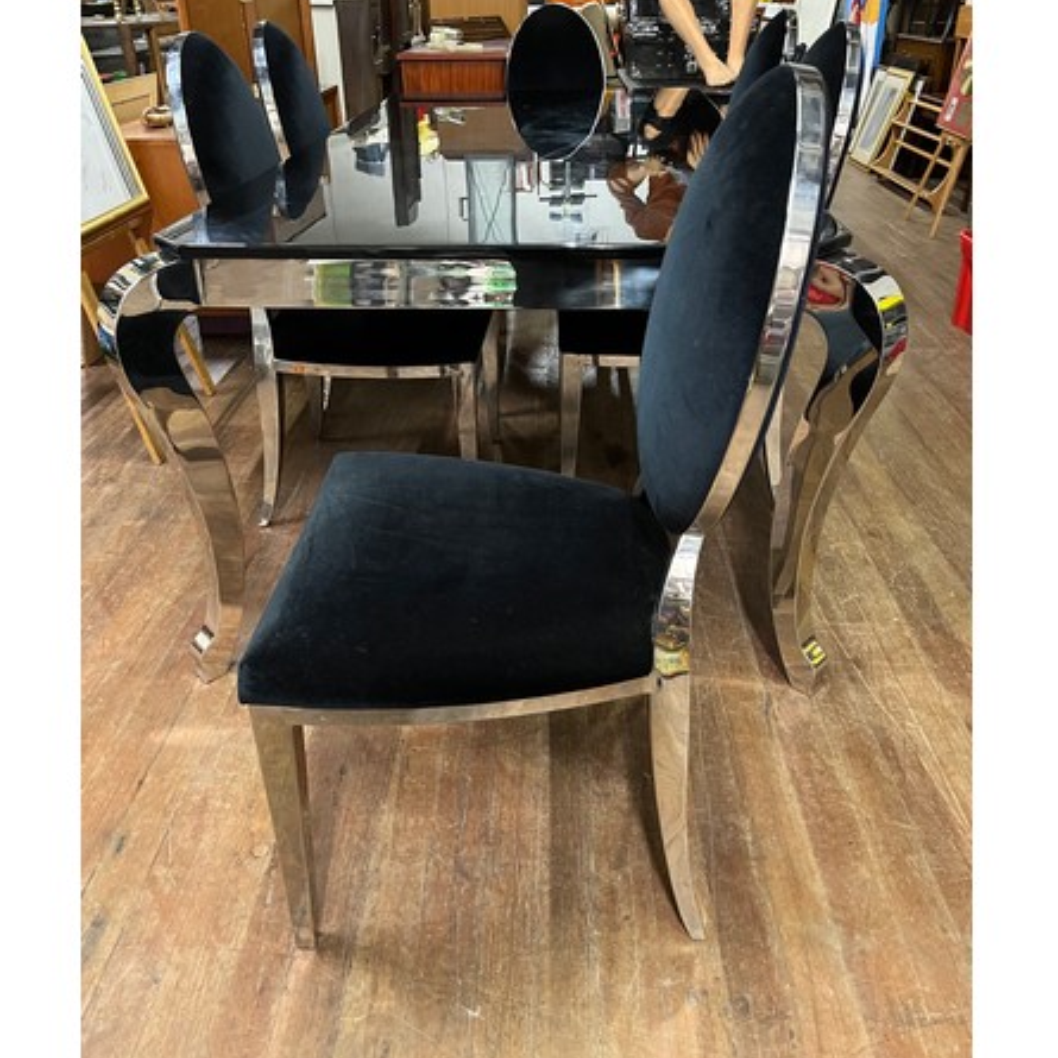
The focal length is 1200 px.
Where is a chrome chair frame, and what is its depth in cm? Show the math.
Location: (666, 614)
Edge pixels: (310, 942), (823, 86)
Size in the image = sqrt((823 - 310)**2 + (942 - 86)**2) = 998 px
Physical size ~ 112.2 cm
Depth = focal length * physical size / size in the image = 1200 * 112.2 / 998 = 134.9 cm
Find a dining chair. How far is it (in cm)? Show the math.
Location: (552, 543)
Edge pixels: (281, 871), (823, 93)
Size in the image = sqrt((823 - 281)**2 + (871 - 93)**2) = 948 px
Physical size ~ 104.6 cm
Depth = focal length * physical size / size in the image = 1200 * 104.6 / 948 = 132.4 cm
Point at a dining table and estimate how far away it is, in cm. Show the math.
Location: (500, 257)
Edge pixels: (129, 265), (899, 357)
Size in the image = sqrt((899 - 129)**2 + (357 - 265)**2) = 775 px
Physical size ~ 110.1 cm
Depth = focal length * physical size / size in the image = 1200 * 110.1 / 775 = 170.5 cm
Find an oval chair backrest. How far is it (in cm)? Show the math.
Location: (733, 298)
Edge pixels: (671, 531), (790, 65)
Size in the image = sqrt((790 - 671)**2 + (531 - 65)**2) = 481 px
Physical size ~ 48.6 cm
Depth = focal length * physical size / size in the image = 1200 * 48.6 / 481 = 121.2 cm
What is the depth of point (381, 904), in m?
1.560
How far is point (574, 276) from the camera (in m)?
1.597
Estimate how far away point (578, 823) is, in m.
1.668
